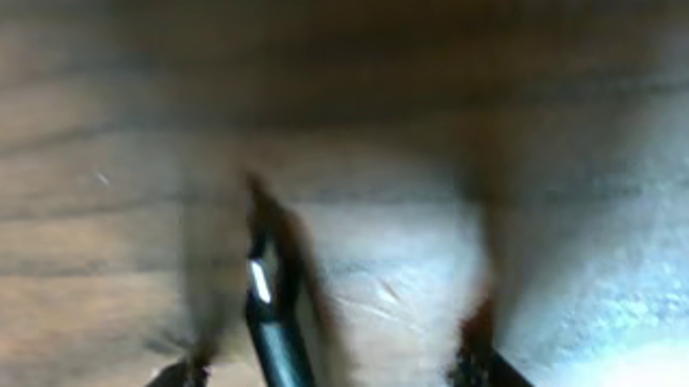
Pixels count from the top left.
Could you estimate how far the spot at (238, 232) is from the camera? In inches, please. 3.4 inches.
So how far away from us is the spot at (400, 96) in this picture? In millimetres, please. 70 millimetres.
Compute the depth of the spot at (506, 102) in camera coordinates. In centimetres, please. 6.9 centimetres.
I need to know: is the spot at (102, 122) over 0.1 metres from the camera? No.
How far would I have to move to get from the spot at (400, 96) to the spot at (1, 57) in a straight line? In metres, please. 0.044 metres.
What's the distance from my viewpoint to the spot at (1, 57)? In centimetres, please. 7.4 centimetres.
